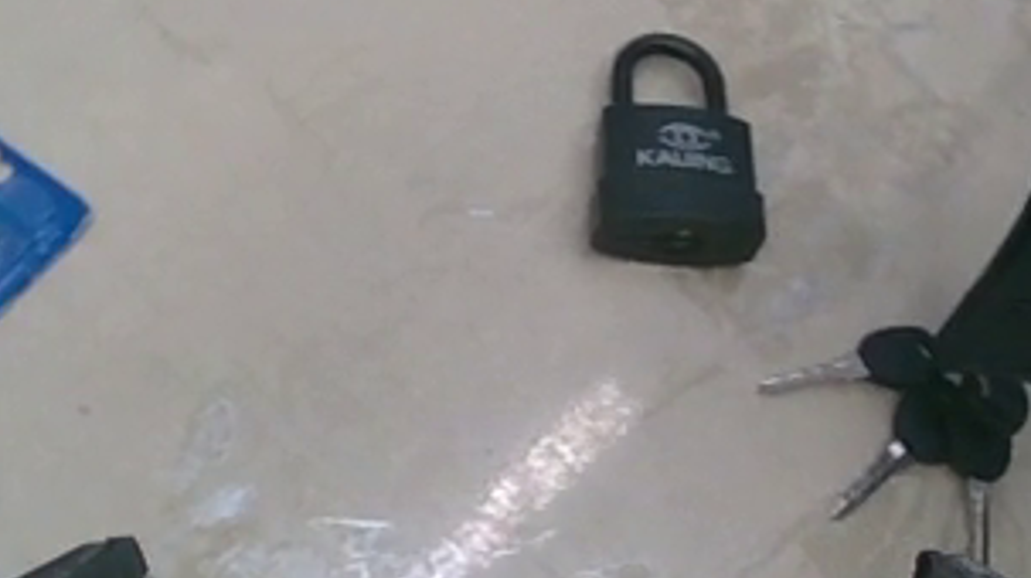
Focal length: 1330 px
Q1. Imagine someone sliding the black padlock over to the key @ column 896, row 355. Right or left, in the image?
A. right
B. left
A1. A

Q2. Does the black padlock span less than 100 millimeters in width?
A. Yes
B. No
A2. A

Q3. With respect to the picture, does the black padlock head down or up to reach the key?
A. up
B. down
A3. B

